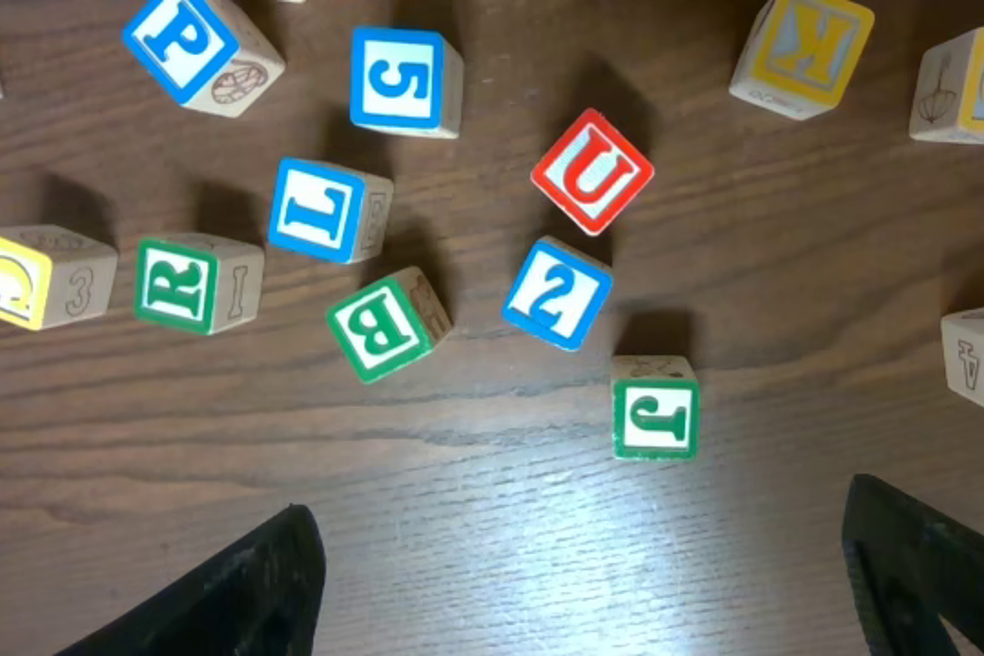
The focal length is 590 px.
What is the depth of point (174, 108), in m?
0.225
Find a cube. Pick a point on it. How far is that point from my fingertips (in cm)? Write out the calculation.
Where the fingertips would meet: pixel (561, 542), depth ≈ 9.5 cm
Cube: pixel (809, 33), depth ≈ 18.0 cm
Ahead = object depth - fingertip depth = 18.0 - 9.5 = 8.5 cm
Right of the fingertips ≈ 7.6 cm
Down from the fingertips ≈ -12.4 cm
Straight-line distance = √(ahead² + right² + down²) = √(8.5² + 7.6² + (-12.4)²) = 16.8 cm
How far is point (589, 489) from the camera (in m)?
0.249
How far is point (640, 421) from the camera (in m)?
0.209
